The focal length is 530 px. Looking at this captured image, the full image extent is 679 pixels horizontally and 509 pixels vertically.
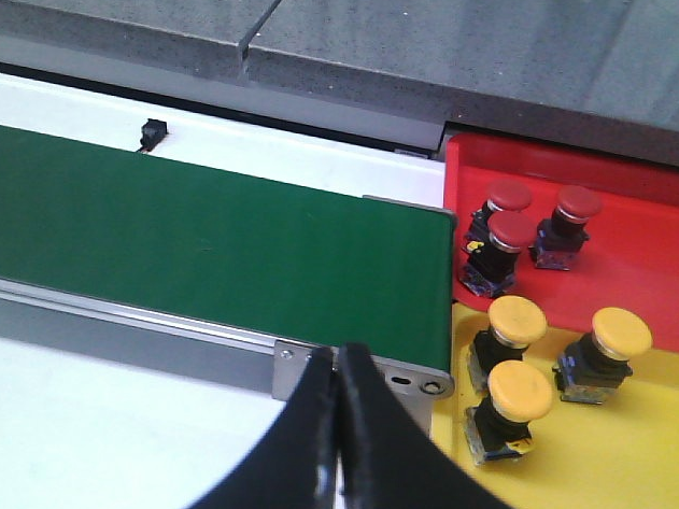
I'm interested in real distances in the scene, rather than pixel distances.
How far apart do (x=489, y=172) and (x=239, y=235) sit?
0.324 meters

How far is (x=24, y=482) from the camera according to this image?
32.3cm

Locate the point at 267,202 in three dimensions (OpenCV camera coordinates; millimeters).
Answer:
(-57, -41, 414)

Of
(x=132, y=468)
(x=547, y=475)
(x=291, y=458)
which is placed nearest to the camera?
(x=291, y=458)

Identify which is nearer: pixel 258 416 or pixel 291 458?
pixel 291 458

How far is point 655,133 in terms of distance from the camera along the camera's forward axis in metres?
0.519

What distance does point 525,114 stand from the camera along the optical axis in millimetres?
532

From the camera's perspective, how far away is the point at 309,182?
0.554 meters

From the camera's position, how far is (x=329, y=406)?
88 mm

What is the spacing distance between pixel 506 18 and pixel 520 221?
376 mm

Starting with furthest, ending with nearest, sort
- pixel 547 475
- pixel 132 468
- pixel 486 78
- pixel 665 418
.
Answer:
pixel 486 78
pixel 665 418
pixel 547 475
pixel 132 468

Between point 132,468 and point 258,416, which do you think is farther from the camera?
point 258,416

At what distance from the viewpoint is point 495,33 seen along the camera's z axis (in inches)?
24.84

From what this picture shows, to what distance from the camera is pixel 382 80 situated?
1.763 ft

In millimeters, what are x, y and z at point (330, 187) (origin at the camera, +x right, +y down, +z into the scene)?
(-9, -70, 551)

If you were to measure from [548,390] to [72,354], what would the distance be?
0.322 metres

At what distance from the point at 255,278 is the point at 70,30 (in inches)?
15.78

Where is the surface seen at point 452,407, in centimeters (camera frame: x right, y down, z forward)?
(7.5, 10.1, 35.5)

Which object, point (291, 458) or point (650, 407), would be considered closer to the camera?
point (291, 458)

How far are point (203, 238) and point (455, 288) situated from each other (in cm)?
20.0

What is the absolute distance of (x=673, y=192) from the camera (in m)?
0.568

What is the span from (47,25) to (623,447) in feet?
2.179

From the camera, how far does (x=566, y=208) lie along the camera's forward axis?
44.3cm
